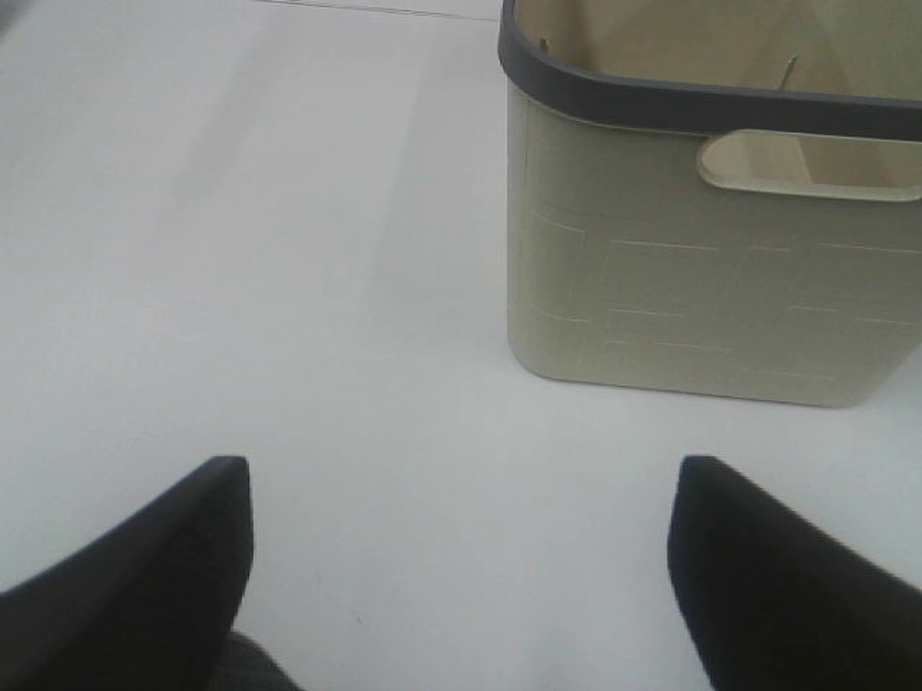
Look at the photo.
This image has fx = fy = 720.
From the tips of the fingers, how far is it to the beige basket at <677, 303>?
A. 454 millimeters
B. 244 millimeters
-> B.
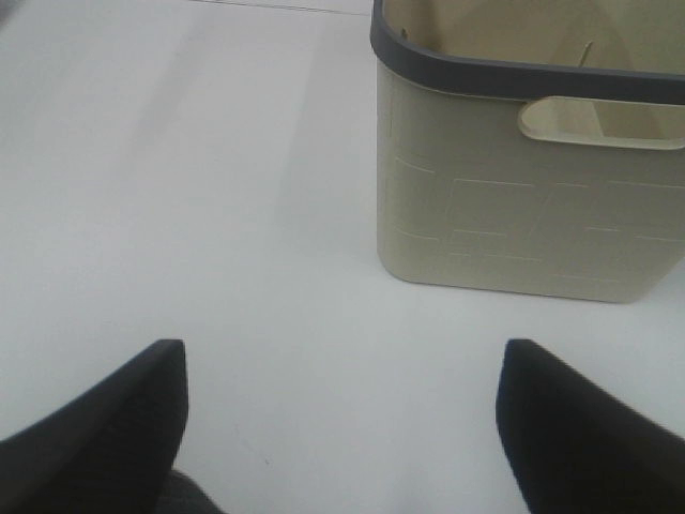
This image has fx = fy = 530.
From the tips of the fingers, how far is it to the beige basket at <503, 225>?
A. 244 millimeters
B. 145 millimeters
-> A.
